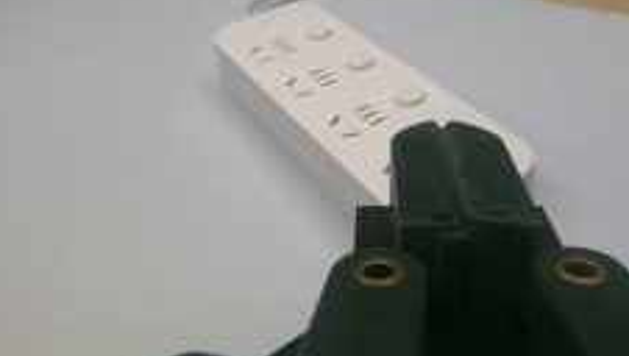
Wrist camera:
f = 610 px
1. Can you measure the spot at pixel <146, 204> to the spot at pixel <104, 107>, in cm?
9.8 cm.
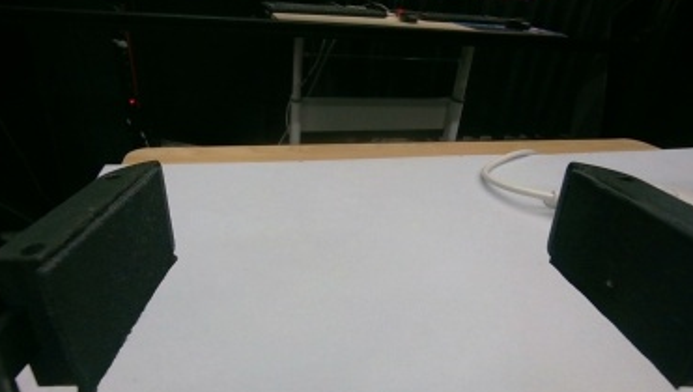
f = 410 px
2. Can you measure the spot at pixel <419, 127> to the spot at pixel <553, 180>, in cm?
161.4 cm.
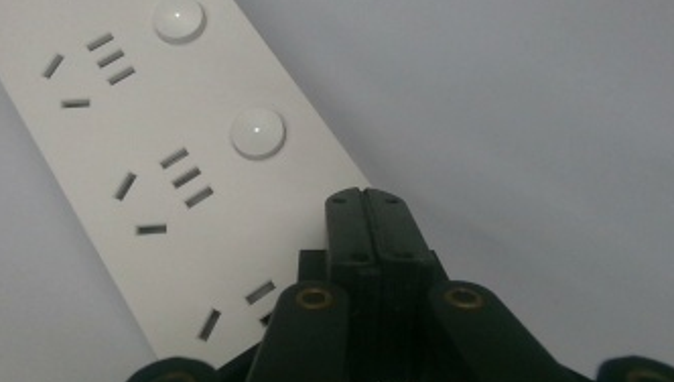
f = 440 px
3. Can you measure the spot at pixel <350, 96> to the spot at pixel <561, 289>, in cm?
9.4 cm.
